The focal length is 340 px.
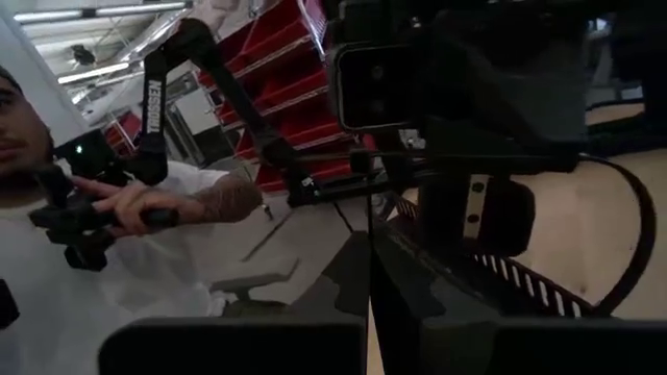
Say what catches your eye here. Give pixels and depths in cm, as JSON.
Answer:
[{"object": "person", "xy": [120, 286], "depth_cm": 63.2}]

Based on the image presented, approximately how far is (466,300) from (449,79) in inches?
5.02

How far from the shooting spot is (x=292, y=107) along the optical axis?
2381 millimetres

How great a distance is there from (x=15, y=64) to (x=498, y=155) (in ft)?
9.730

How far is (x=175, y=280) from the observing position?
0.748 m

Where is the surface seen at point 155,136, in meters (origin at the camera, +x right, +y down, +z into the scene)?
(-0.309, -0.090, 0.572)

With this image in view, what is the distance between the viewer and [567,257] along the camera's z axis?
0.317 metres

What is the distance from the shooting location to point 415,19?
18.2 cm

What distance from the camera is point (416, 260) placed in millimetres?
83

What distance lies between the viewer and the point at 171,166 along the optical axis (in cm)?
64.2

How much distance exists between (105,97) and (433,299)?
456.3 cm

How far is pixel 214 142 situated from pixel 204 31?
151.29 inches

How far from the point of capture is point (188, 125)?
421.6cm

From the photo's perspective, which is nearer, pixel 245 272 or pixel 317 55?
pixel 245 272

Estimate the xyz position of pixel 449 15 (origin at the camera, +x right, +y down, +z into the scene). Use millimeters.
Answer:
(53, -82, 157)

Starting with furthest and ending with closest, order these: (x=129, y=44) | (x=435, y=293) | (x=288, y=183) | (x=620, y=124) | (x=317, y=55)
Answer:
(x=129, y=44), (x=317, y=55), (x=288, y=183), (x=620, y=124), (x=435, y=293)

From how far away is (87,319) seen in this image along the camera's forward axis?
56.3 cm

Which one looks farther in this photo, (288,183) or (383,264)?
(288,183)
